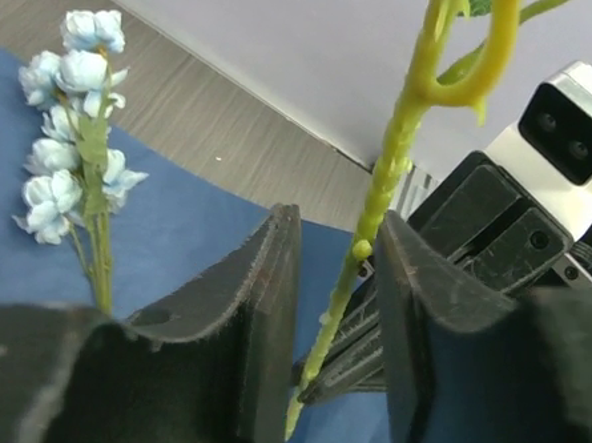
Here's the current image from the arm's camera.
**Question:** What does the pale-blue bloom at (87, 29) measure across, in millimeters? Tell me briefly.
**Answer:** To grasp the pale-blue bloom at (87, 29), the gripper must open about 37 millimeters.

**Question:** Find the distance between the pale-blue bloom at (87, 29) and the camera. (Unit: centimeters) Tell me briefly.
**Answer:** The estimated depth of the pale-blue bloom at (87, 29) from the camera is 50.7 centimeters.

